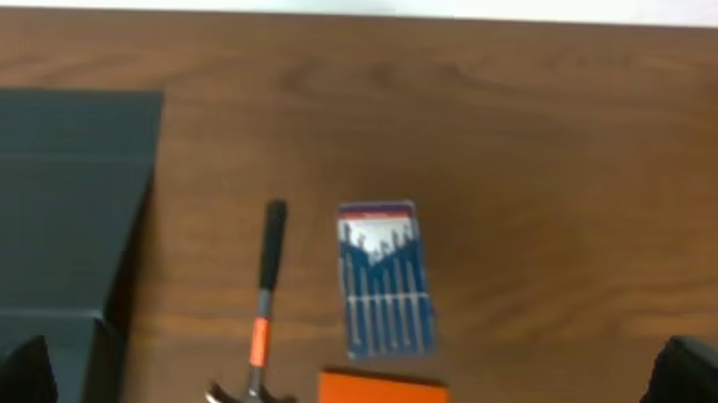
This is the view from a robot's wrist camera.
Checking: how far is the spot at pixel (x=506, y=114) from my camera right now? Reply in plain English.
Looking through the camera, the spot at pixel (x=506, y=114) is about 0.602 m away.

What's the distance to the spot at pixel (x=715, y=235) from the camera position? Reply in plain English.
In camera coordinates, the spot at pixel (x=715, y=235) has a depth of 0.565 m.

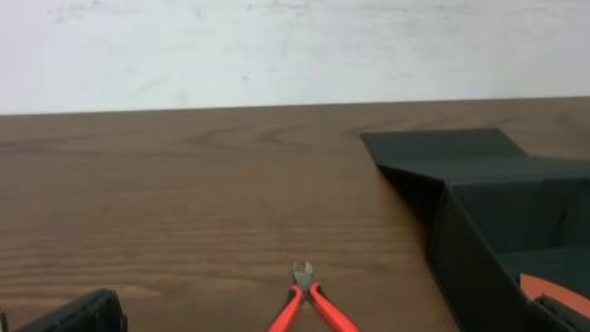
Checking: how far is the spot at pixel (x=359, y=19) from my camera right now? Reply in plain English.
Looking through the camera, the spot at pixel (x=359, y=19) is about 0.544 m away.

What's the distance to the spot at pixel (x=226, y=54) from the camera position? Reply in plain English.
In camera coordinates, the spot at pixel (x=226, y=54) has a depth of 0.557 m.

